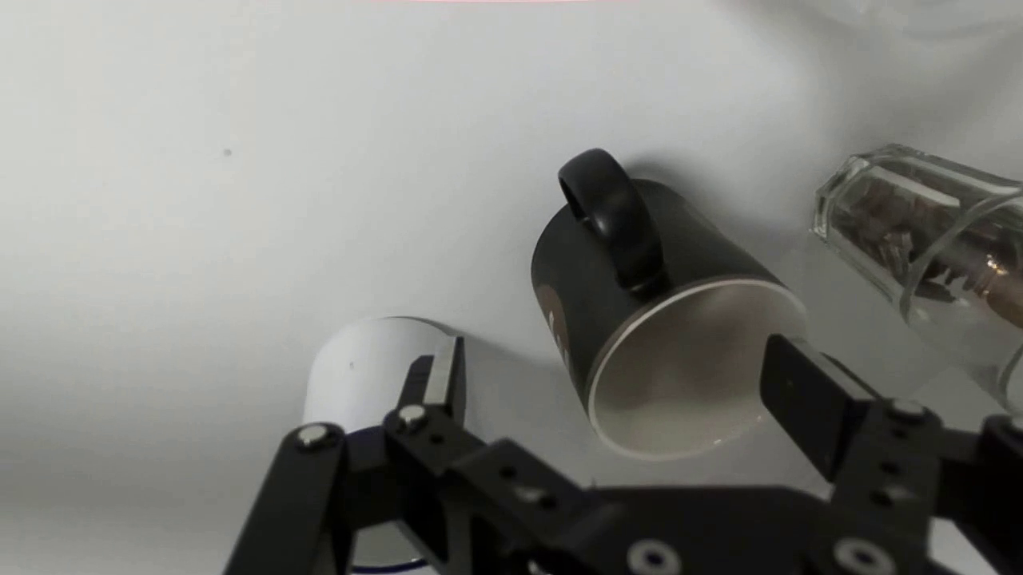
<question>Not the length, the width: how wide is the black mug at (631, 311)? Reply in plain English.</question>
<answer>Approximately 8.3 cm.</answer>
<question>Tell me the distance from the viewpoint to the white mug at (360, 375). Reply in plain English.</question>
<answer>I'd estimate 24.7 cm.</answer>
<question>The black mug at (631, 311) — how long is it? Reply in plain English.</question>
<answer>Around 11.6 cm, longest side.</answer>
